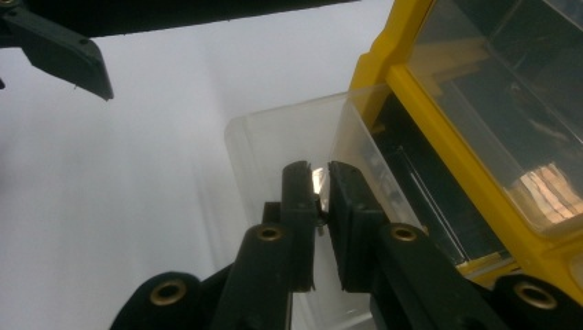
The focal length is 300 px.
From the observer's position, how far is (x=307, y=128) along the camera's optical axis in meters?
0.199

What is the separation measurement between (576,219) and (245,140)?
0.148 metres

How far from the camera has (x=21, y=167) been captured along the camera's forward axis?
0.259 meters

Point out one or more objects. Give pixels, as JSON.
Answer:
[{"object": "small silver screw", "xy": [318, 184]}]

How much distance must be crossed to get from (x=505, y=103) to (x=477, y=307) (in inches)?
4.92

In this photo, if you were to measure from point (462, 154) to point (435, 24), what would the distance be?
0.070 m

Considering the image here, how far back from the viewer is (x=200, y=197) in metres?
0.256

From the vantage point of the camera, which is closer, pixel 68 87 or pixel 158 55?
pixel 68 87

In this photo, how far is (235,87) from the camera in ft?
1.073

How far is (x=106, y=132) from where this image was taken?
11.18 inches

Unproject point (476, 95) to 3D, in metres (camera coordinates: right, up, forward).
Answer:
(0.093, 0.035, 0.150)

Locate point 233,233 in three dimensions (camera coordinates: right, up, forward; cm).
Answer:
(-4.7, -5.5, 24.1)

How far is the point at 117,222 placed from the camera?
240 millimetres

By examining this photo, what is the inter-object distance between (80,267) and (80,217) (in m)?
0.041

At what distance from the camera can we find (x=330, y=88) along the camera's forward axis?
33.5 centimetres

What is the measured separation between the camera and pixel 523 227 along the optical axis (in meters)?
0.130

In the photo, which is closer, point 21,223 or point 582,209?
point 582,209

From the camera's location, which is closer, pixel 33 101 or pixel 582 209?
pixel 582 209
